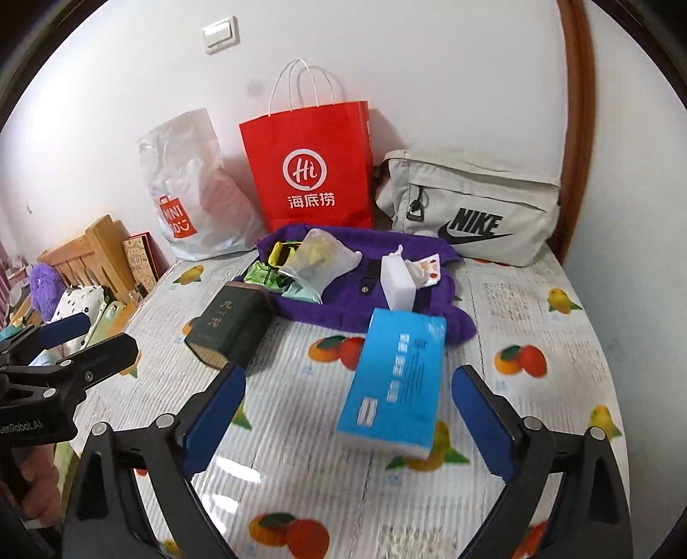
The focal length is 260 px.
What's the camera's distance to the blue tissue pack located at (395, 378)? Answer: 24.1 cm
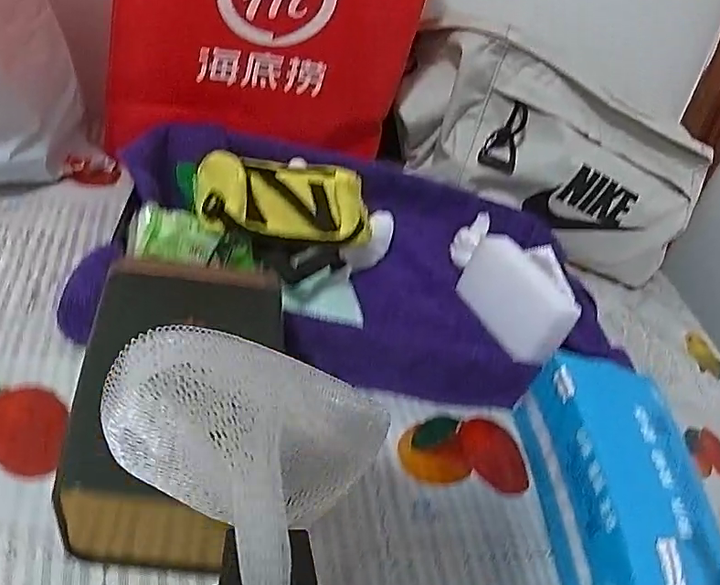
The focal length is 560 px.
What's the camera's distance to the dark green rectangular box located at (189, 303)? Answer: 22.4 cm
